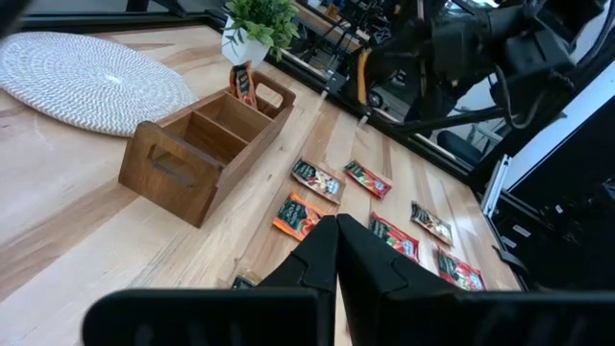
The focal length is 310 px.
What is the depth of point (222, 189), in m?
0.28
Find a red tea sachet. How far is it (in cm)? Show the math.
Position in the image: (368, 179)
Edge pixels: (348, 164), (386, 192)
Apparent size = √((386 − 348)² + (192 − 164)²) = 47 px
Actual size ≈ 7.5 cm
Distance = focal length × actual size / apparent size = 310 × 7.5 / 47 = 49.5 cm
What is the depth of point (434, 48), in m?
0.36
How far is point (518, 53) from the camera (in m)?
0.34
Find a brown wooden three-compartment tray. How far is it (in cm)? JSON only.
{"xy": [190, 154], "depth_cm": 23.5}
